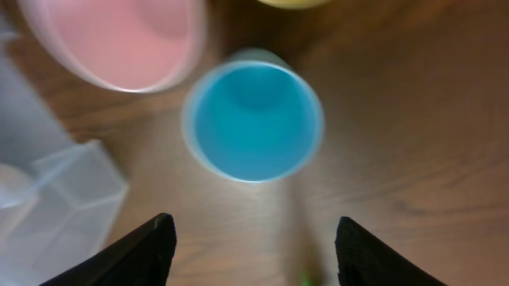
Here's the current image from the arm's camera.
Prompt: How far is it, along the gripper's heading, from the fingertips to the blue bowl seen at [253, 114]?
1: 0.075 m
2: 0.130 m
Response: 2

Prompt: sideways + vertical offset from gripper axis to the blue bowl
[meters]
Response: 0.000 m to the right, 0.003 m up

